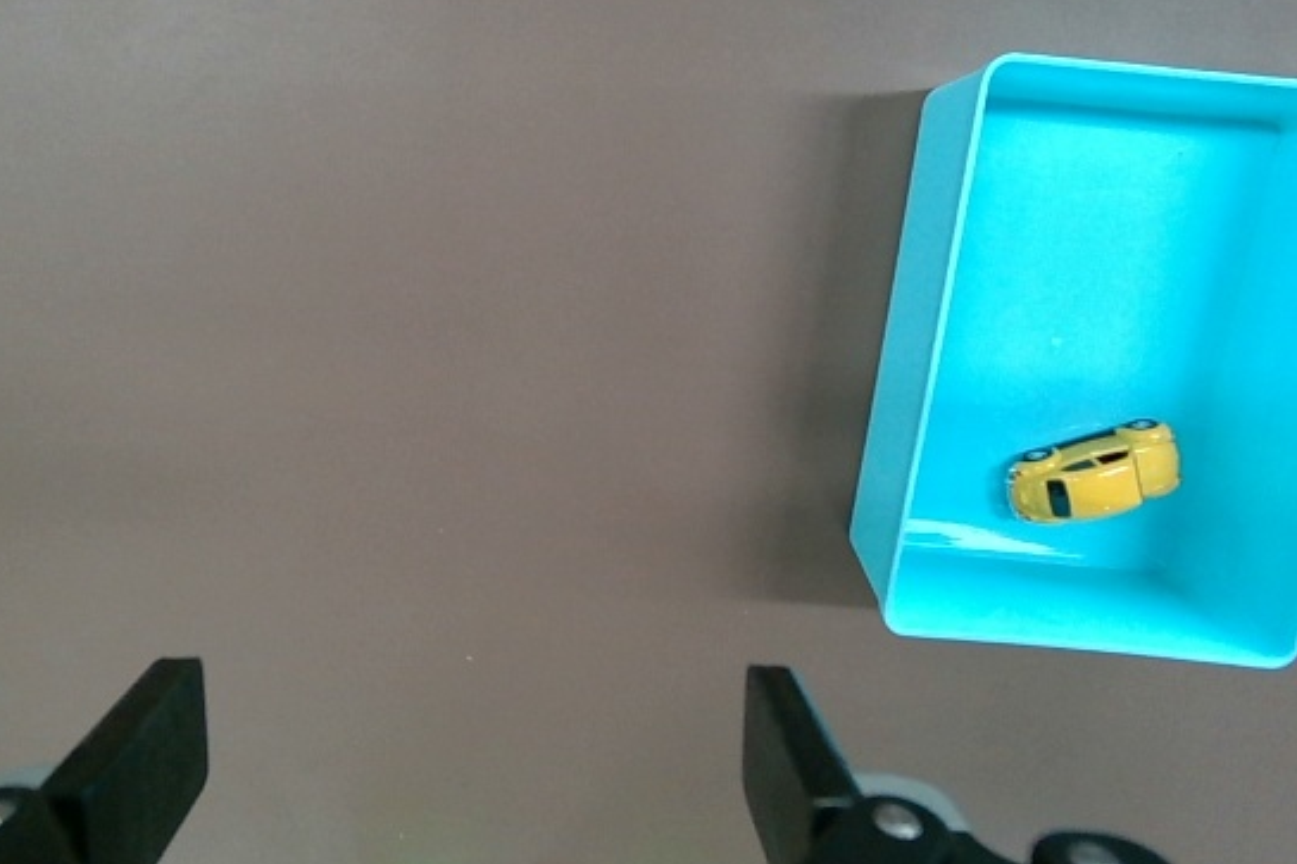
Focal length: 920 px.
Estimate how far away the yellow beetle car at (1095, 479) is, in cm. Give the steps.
Actual size ≈ 4.9 cm
Edge pixels: (1084, 440), (1105, 515)
Apparent size = √((1105 - 1084)² + (515 - 440)²) = 78 px
Depth = focal length × actual size / apparent size = 920 × 4.9 / 78 = 57.8 cm
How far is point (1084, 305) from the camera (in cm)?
58.1
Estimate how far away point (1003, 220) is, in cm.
57.2
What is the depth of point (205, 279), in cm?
59.1
